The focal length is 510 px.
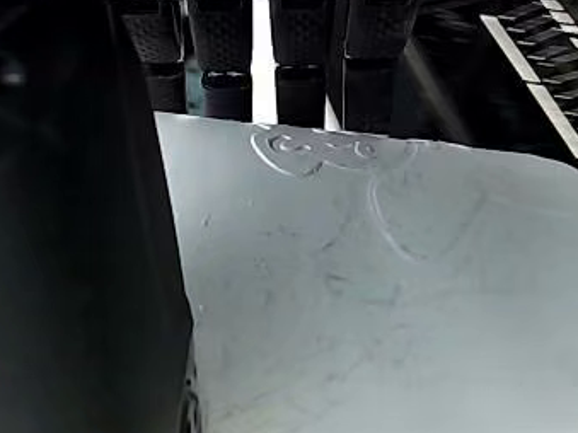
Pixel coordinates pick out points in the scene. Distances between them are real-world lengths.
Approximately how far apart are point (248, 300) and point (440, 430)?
40mm

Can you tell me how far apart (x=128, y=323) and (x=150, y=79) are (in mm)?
86

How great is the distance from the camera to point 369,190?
9.1 cm

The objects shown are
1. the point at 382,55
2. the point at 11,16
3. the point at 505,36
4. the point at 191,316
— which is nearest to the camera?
the point at 11,16

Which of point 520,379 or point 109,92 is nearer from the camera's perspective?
point 109,92

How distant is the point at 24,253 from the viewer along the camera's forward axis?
0.043 meters

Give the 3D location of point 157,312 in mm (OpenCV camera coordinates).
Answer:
(-15, 11, 61)

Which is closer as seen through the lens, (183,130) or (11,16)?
(11,16)

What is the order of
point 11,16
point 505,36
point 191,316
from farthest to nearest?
point 505,36 > point 191,316 > point 11,16

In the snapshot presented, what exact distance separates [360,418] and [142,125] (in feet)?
0.202

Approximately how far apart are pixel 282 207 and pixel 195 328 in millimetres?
24

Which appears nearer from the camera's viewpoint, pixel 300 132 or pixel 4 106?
pixel 4 106

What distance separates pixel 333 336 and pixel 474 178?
0.131 feet

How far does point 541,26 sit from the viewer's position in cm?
49.4

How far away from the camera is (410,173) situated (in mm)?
95

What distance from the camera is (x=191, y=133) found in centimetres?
9.1

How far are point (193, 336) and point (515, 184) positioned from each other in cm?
6.5

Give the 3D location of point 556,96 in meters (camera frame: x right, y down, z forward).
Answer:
(0.238, -0.108, 0.470)

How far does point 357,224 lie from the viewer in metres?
0.089

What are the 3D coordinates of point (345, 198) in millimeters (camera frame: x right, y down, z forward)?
(9, -3, 90)

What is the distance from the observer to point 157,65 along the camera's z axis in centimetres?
12.4

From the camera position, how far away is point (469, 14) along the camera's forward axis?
501 mm

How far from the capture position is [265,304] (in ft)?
0.274
